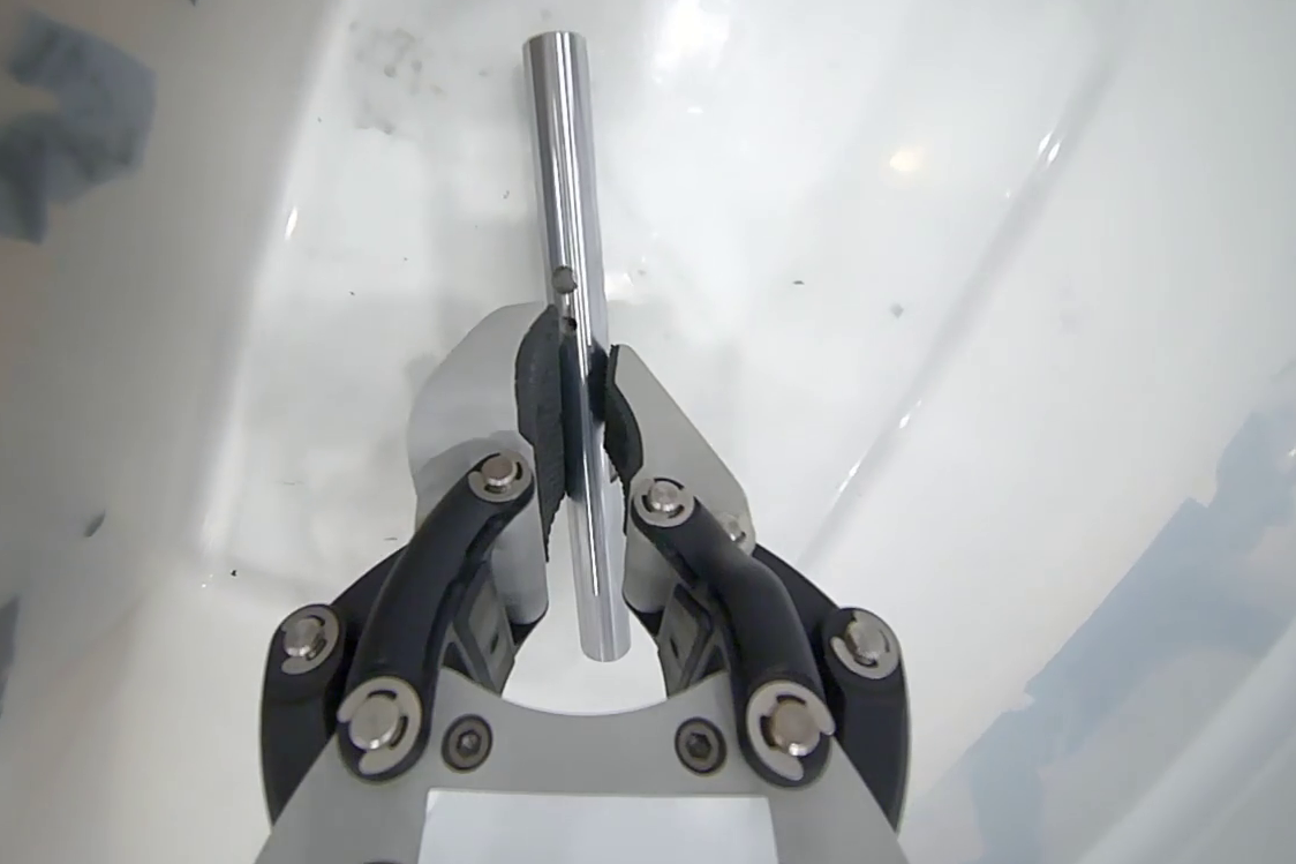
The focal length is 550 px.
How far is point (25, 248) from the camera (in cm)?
7.0
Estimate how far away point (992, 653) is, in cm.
19.1
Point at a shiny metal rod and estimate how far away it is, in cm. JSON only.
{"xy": [558, 82], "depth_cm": 11.1}
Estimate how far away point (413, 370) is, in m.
0.143
